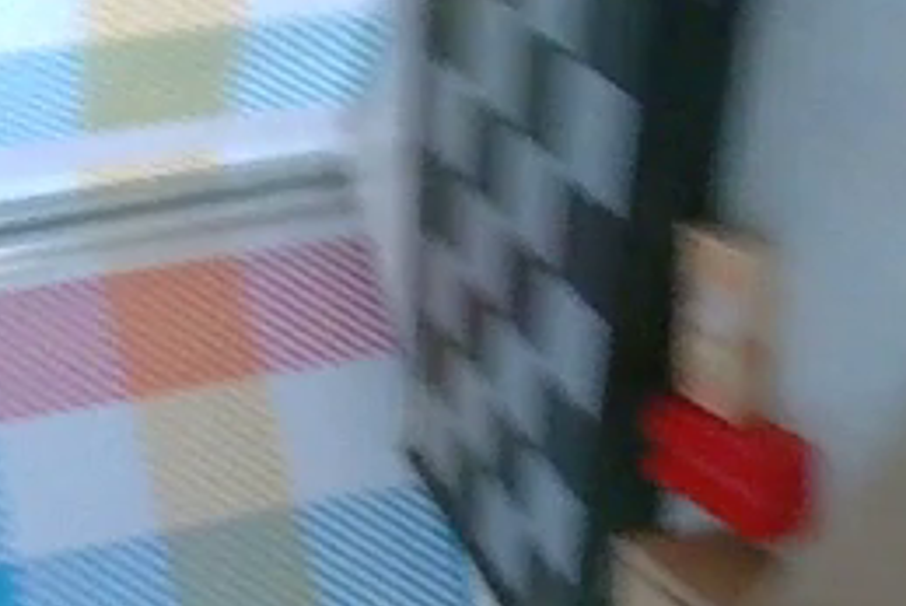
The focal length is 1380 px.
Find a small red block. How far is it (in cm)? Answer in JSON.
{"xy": [729, 464], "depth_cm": 44.8}
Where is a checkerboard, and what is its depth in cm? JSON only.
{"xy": [547, 173], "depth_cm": 48.8}
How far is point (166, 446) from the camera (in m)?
0.853
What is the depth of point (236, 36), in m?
0.742
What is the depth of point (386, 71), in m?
0.765
